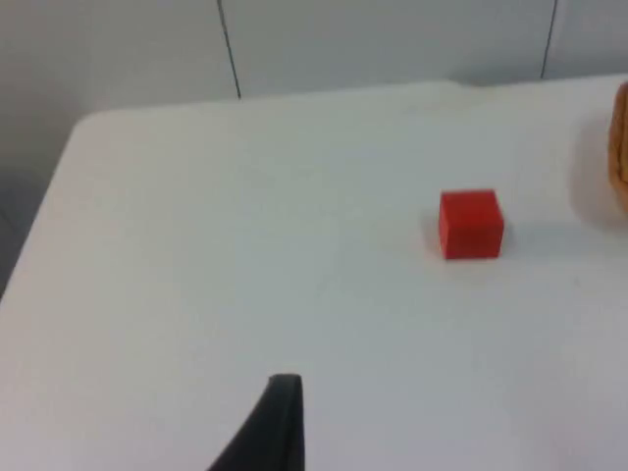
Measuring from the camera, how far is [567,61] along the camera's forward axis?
0.80 metres

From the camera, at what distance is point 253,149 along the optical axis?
0.72 m

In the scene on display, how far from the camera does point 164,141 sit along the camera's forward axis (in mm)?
749

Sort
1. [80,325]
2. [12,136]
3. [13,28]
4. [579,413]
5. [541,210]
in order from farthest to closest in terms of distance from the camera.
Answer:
[12,136] > [13,28] > [541,210] > [80,325] > [579,413]

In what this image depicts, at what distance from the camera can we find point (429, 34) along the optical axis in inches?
29.85

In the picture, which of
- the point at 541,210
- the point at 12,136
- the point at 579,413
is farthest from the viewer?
the point at 12,136

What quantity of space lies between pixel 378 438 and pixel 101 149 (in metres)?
0.51

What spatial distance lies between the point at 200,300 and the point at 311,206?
0.16 metres

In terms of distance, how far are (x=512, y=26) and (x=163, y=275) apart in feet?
1.73

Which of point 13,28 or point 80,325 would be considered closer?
point 80,325

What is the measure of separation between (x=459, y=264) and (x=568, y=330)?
11.0 cm

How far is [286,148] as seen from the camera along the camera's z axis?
0.72 meters

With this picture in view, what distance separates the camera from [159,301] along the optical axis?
1.826 ft

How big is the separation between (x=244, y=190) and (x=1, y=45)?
35.8 centimetres

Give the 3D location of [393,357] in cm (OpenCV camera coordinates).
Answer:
(6.2, 9.1, 49.3)

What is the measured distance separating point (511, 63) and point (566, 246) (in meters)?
0.33

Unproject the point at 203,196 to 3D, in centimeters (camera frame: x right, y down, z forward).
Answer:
(-12.6, -5.5, 66.6)

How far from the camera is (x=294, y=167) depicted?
0.69 m

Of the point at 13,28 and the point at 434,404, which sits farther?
the point at 13,28

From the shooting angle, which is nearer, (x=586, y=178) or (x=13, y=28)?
(x=586, y=178)

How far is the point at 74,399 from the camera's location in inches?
19.14

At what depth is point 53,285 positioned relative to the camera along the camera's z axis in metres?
0.58

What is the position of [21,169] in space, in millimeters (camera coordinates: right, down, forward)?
(-424, -110, 868)
